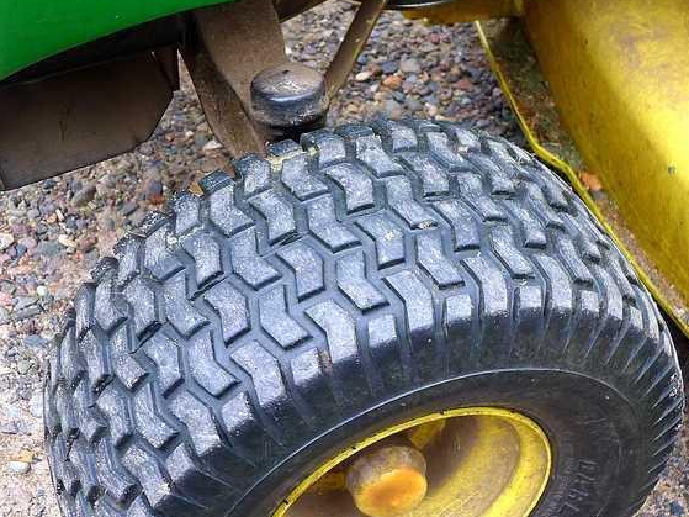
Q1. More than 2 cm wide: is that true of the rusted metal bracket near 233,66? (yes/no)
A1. yes

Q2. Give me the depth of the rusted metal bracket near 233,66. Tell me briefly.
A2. Roughly 104.0 cm from the viewpoint.

